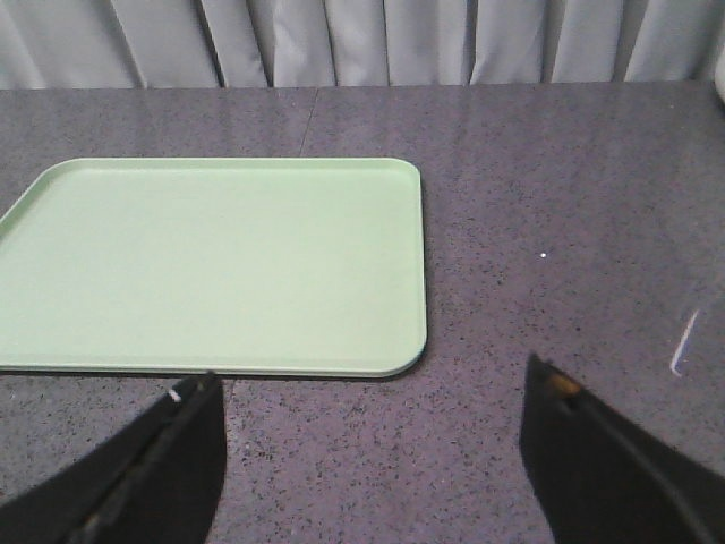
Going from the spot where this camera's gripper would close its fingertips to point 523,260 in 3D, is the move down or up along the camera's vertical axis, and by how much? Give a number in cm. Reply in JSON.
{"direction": "up", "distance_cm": 3.1}

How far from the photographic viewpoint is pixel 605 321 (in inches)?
15.83

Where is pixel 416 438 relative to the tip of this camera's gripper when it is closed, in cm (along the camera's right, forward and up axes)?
(3.2, 22.2, -7.6)

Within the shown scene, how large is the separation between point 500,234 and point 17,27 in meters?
0.66

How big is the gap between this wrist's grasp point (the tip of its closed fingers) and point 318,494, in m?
0.22

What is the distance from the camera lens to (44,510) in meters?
0.07

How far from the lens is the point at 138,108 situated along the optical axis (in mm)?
701

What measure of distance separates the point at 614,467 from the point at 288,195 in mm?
472

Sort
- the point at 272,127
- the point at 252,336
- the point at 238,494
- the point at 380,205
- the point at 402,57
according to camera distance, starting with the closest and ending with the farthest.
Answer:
the point at 238,494, the point at 252,336, the point at 380,205, the point at 272,127, the point at 402,57

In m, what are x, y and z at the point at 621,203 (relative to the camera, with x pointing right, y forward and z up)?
(0.237, 0.507, 0.050)

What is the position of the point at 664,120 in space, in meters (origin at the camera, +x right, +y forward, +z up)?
(0.335, 0.618, 0.152)

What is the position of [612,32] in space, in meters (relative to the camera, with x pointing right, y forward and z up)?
(0.297, 0.660, 0.265)

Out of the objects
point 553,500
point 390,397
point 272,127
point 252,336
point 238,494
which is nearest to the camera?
point 553,500

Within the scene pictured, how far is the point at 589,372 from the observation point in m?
0.37

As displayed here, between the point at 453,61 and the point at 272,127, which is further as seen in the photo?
the point at 453,61

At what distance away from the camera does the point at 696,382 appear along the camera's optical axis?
0.36m

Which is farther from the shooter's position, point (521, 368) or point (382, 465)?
point (521, 368)

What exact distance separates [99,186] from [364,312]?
319 millimetres

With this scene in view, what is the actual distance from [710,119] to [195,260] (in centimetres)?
56.3

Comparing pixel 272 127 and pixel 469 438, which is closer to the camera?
pixel 469 438

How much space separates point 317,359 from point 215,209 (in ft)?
0.67

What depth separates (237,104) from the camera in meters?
0.70

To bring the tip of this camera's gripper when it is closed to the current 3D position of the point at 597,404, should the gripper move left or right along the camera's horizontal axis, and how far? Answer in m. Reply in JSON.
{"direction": "right", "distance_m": 0.037}

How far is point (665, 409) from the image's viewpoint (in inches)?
13.60

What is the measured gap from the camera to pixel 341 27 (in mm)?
684

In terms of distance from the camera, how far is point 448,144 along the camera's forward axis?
1.977ft

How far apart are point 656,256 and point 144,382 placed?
39.9 cm
